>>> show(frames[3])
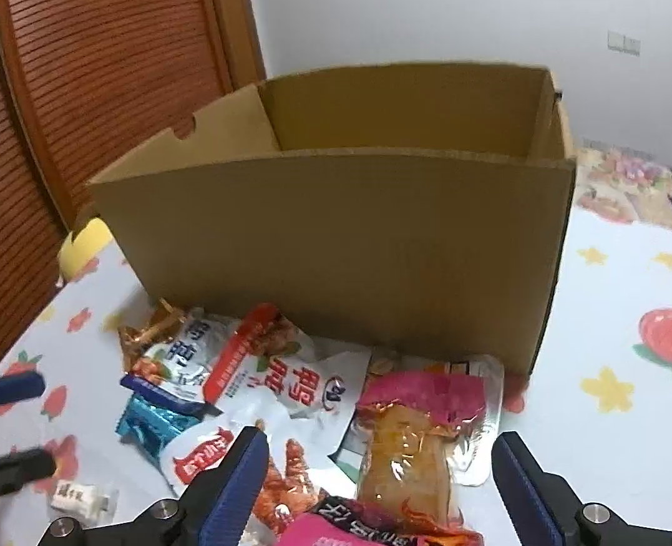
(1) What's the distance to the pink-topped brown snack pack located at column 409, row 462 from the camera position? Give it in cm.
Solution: 13.1
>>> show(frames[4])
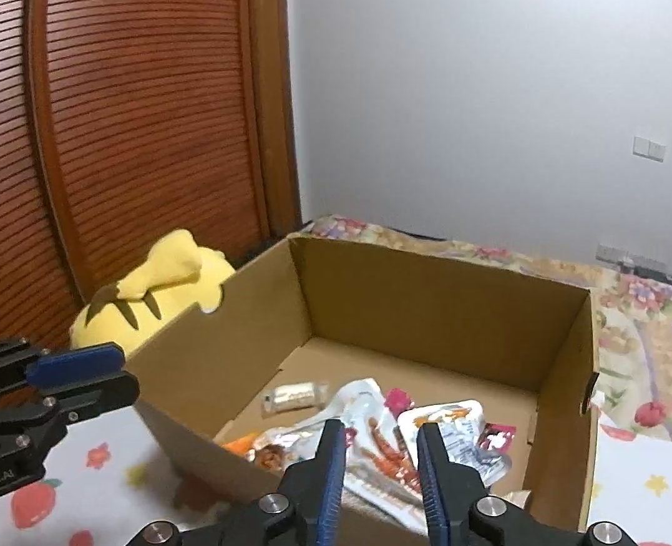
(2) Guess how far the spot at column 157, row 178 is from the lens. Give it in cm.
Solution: 94.3
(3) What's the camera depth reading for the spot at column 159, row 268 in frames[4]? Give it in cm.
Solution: 72.4
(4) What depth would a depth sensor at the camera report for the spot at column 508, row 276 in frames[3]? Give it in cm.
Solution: 14.6
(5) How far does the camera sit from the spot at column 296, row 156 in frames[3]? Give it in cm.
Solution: 15.1
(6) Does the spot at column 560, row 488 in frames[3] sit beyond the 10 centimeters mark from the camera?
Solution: no
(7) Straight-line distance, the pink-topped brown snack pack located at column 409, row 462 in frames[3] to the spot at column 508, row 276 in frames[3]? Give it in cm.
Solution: 8.4
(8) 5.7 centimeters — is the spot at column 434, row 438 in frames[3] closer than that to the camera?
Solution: no
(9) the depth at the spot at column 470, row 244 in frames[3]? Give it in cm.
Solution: 14.5
